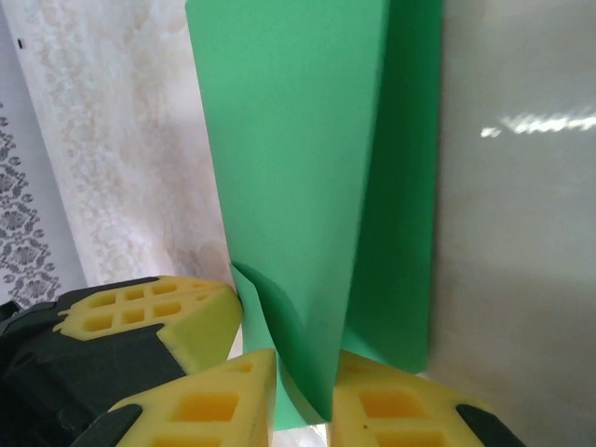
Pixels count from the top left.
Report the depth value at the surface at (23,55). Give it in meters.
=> 0.447 meters.
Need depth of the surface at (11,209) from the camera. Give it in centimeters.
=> 53.9 centimeters.
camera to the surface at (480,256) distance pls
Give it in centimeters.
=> 7.0 centimeters.
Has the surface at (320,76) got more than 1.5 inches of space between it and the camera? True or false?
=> True.
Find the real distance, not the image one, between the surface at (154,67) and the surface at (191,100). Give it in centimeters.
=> 3.6 centimeters.
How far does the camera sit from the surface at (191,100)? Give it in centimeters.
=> 14.3 centimeters.
